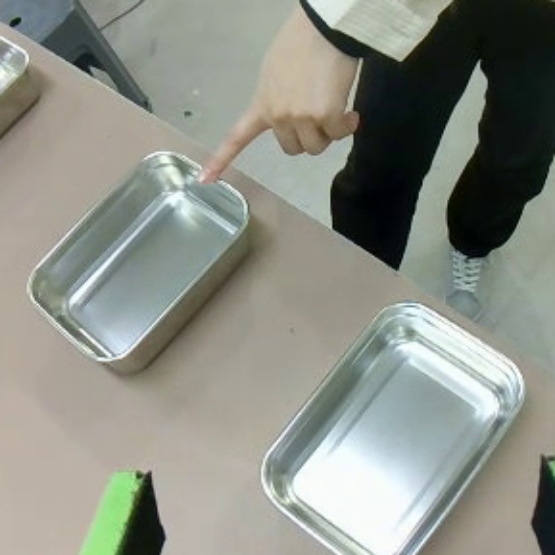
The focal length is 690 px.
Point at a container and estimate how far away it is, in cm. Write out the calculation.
Pixel: (150, 252)
Edges: (69, 340), (213, 183)
Size in pixels = sqrt((213 - 69)^2 + (340 - 183)^2) = 213 px
Actual size ≈ 19.0 cm
Distance from the camera = focal length * actual size / size in pixels = 690 * 19.0 / 213 = 61.5 cm
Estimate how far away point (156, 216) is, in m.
0.647
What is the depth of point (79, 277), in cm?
62.0
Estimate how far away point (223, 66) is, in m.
1.955
